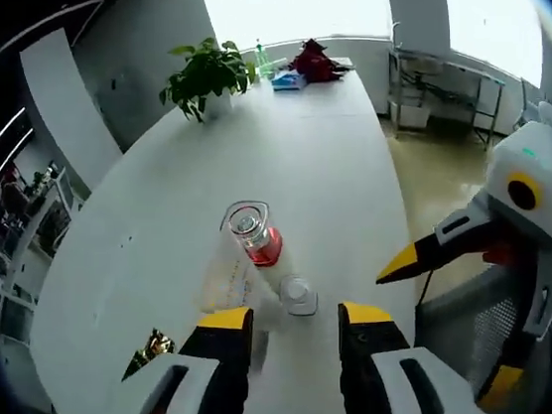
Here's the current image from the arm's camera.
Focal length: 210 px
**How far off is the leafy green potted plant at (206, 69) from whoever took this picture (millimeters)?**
616

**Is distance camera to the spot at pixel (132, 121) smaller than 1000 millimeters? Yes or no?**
no

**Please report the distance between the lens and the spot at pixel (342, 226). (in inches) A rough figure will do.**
13

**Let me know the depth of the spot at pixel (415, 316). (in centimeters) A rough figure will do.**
21

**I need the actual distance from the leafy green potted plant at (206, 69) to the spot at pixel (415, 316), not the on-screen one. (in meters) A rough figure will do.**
0.89

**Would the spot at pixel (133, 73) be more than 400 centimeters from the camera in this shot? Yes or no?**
no

